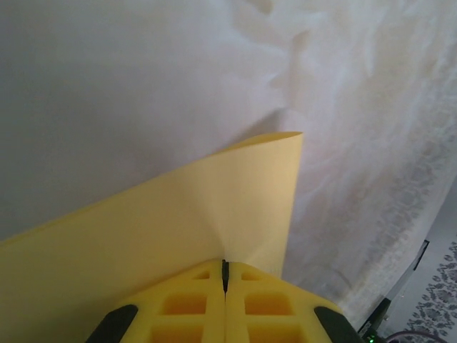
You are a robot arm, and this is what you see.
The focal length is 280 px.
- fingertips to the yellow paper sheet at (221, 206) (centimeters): 2.8
